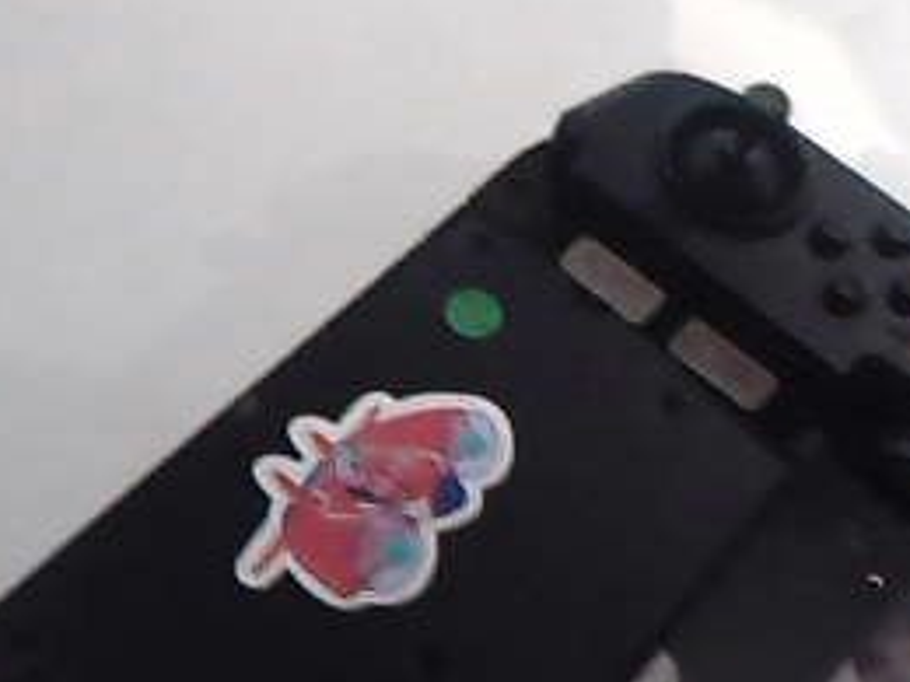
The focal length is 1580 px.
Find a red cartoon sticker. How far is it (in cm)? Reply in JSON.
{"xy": [376, 498], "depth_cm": 26.5}
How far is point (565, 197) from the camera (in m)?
0.305
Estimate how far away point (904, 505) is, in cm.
29.4
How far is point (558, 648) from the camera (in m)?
0.258
